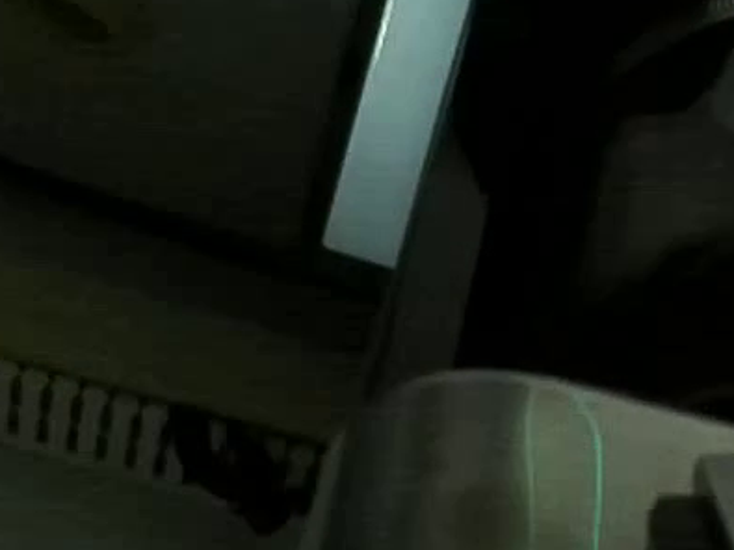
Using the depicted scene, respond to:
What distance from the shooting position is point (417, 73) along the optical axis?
0.451 metres

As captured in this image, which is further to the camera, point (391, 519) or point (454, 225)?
point (454, 225)

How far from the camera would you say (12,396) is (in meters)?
0.596

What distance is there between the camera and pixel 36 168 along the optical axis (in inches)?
26.57

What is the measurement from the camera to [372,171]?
0.483m

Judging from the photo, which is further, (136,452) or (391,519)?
(136,452)

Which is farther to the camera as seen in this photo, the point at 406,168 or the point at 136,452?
the point at 136,452

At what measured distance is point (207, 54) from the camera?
2.076 ft

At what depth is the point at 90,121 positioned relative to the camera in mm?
673

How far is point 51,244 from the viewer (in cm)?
63.1

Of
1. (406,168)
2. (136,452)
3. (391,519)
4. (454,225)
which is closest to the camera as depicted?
(391,519)

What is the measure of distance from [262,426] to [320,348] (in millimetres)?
49

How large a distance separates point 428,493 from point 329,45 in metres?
0.461

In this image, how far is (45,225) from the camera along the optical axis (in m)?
0.643

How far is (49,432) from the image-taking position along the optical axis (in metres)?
0.604

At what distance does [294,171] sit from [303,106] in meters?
0.038

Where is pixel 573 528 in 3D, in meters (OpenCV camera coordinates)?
(0.026, 0.032, 0.167)

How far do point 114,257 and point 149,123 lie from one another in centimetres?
7.2

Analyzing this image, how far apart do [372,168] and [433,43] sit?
0.189ft

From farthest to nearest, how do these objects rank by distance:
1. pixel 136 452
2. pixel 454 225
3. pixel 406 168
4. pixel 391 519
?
1. pixel 136 452
2. pixel 406 168
3. pixel 454 225
4. pixel 391 519

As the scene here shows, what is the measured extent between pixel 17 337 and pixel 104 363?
0.121 feet

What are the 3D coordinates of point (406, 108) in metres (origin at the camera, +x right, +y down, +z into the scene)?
(0.014, -0.054, 0.460)

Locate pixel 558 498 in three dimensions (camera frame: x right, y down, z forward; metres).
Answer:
(0.024, 0.028, 0.170)
